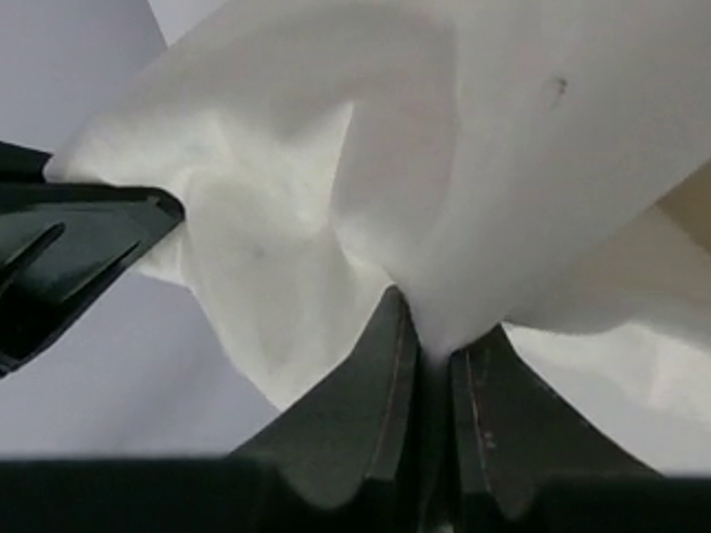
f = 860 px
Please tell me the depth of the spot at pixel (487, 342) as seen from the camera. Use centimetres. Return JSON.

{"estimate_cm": 11.1}

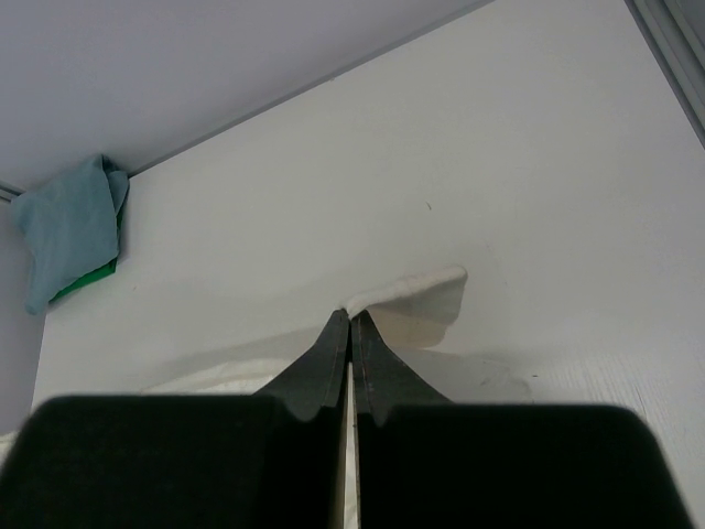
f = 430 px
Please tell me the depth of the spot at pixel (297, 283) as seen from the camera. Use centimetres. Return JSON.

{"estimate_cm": 61.3}

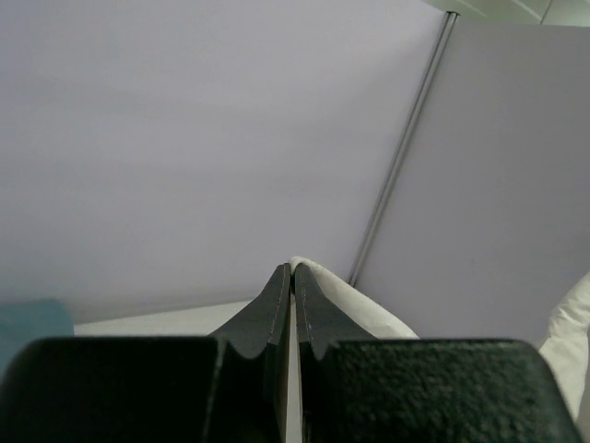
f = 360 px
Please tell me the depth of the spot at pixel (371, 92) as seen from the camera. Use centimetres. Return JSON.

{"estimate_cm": 101.4}

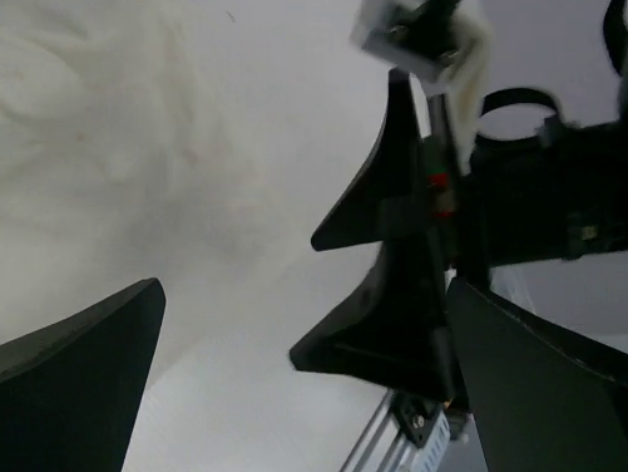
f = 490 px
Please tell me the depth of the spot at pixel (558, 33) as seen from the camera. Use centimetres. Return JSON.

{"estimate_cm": 62.0}

